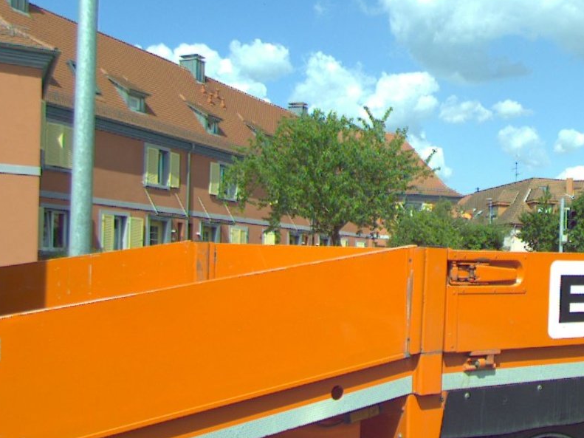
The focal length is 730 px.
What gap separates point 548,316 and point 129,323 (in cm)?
191

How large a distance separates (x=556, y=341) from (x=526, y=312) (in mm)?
185

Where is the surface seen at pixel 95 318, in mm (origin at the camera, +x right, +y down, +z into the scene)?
(-960, 492, 3801)

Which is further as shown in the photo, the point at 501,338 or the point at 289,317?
the point at 501,338

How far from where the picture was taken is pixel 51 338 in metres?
3.30

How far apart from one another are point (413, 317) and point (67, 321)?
2.24m

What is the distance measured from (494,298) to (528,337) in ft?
0.67

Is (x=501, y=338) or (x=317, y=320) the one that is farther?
(x=501, y=338)

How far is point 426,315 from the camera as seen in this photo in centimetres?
212

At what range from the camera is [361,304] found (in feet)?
6.68

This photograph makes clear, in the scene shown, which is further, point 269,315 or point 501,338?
point 501,338

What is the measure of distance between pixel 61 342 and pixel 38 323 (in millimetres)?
690

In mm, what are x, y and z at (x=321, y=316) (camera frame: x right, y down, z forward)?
(88, 262, 1998)

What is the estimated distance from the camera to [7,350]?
10.2ft

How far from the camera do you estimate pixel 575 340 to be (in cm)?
236

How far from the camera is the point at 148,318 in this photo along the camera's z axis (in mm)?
4037

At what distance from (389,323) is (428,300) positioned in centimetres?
15

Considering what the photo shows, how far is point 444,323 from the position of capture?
6.99ft

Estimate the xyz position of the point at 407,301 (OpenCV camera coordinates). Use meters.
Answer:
(0.35, 0.24, 2.10)

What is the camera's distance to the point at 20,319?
3982 millimetres

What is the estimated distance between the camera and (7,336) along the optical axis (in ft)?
11.9
